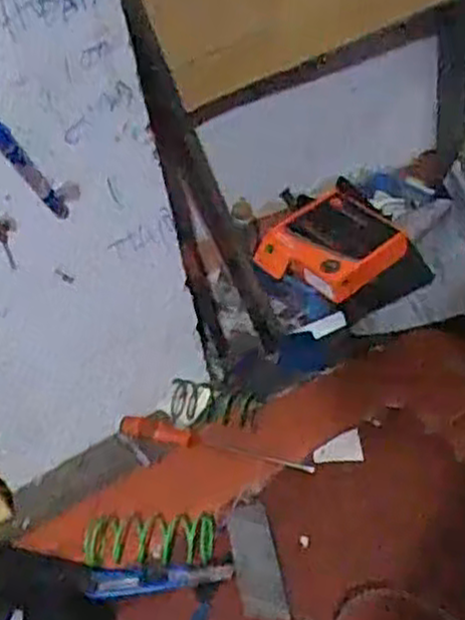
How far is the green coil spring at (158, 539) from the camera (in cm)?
90.0
